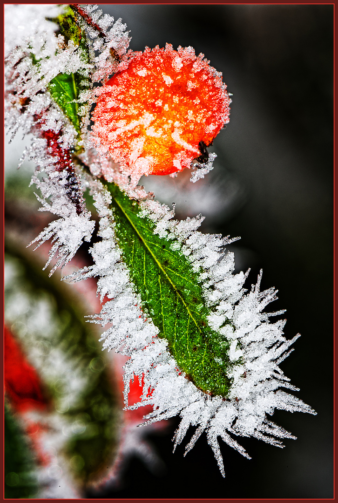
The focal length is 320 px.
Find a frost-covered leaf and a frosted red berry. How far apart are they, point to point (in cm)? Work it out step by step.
Frost-covered leaf: pixel (218, 312), depth ≈ 2.0 cm
Frosted red berry: pixel (160, 111), depth ≈ 1.9 cm
Difference across the image ≈ 1.2 cm
Depth difference = 2.0 - 1.9 = 0.1 cm
Total distance = sqrt(difference across the image^2 + depth difference^2) = sqrt(1.2^2 + 0.1^2) = 1.2 cm
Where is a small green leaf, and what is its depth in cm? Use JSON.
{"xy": [171, 297], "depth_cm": 2.0}
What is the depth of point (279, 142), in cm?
2.4
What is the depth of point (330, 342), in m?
0.024
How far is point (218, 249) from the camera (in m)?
0.021
